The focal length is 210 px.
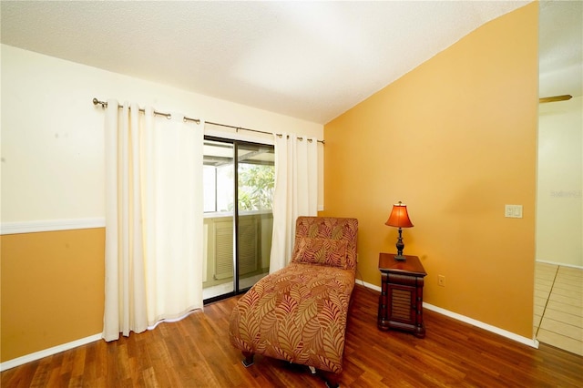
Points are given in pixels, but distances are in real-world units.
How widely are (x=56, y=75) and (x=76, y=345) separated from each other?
220 centimetres

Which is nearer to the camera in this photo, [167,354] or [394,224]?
[167,354]

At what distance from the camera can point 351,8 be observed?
159 cm

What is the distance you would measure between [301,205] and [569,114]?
4495mm

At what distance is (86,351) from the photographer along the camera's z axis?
1.71 metres

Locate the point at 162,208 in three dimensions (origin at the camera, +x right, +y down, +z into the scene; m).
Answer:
(-1.26, 0.14, 2.08)

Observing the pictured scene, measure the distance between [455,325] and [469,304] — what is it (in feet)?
0.79

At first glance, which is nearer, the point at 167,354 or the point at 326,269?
the point at 167,354

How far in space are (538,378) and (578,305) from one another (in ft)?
5.51

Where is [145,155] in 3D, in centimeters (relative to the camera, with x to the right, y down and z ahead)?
(-138, -36, 200)

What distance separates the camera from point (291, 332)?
1.38m

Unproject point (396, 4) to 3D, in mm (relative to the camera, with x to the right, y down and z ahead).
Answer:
(792, -1430, 1604)

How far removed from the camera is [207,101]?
2414 mm

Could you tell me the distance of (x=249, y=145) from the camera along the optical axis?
2.79 meters

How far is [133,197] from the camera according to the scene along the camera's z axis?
1927 mm

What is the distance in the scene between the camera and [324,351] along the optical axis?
131 centimetres

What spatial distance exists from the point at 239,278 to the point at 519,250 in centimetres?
283

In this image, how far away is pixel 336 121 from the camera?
3326 millimetres

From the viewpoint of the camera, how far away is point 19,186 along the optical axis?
1.57 metres

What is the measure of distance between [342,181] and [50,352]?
339cm

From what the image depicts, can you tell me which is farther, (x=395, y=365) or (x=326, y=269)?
(x=326, y=269)
